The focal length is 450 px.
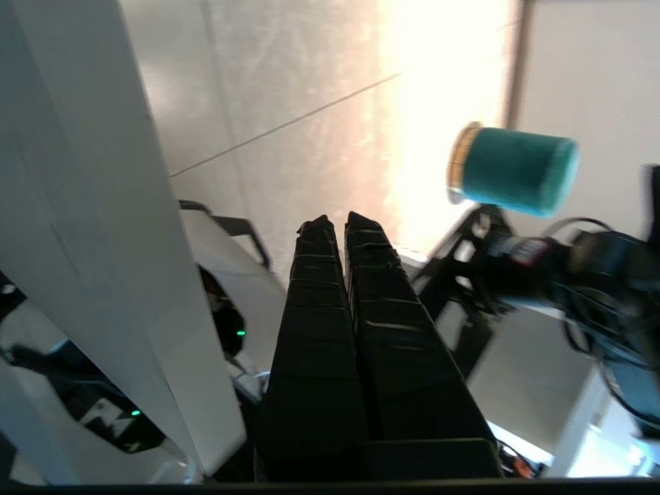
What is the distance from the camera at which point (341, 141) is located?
56.53 inches

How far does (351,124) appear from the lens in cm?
144.8

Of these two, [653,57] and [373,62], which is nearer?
[373,62]

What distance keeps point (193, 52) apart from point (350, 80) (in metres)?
0.584

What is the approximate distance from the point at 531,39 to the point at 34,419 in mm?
2460

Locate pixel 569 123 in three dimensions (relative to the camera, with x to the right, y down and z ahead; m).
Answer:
(1.190, -0.620, 2.328)

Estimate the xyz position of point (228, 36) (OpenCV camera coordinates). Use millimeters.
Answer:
(-222, -458, 961)

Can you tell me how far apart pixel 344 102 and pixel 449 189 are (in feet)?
3.372

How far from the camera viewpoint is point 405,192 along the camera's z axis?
191.8cm

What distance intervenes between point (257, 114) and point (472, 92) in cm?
136.7

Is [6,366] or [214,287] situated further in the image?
[214,287]

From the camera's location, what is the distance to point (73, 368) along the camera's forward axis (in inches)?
25.99

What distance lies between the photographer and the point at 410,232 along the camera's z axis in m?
2.088

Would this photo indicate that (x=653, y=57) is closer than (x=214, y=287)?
No

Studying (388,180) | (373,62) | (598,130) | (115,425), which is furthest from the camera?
(598,130)

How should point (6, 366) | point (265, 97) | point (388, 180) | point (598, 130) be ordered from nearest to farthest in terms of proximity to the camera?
1. point (6, 366)
2. point (265, 97)
3. point (388, 180)
4. point (598, 130)

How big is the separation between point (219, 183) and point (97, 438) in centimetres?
61.2

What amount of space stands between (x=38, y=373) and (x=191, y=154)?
1.819 ft

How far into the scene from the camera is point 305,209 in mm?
1403

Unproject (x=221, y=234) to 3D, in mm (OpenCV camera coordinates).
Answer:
(-210, -24, 843)

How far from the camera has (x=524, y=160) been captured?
195.5 cm

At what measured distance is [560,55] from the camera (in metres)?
2.191

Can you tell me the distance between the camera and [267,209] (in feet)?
4.130
